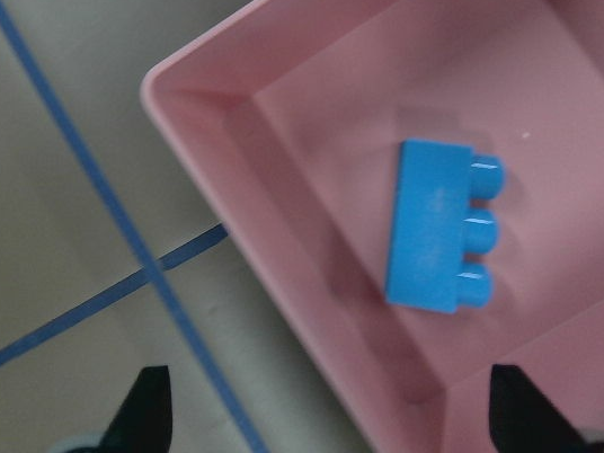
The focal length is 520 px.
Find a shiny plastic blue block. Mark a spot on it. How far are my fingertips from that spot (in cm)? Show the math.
Where the fingertips would meet: pixel (333, 372), depth ≈ 16.0 cm
Shiny plastic blue block: pixel (431, 239), depth ≈ 29.4 cm
Ahead = object depth - fingertip depth = 29.4 - 16.0 = 13.4 cm
Right of the fingertips ≈ 6.5 cm
Down from the fingertips ≈ -2.7 cm
Straight-line distance = √(ahead² + right² + down²) = √(13.4² + 6.5² + (-2.7)²) = 15.1 cm
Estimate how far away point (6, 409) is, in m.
0.35
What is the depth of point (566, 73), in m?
0.32
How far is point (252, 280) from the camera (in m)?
0.34
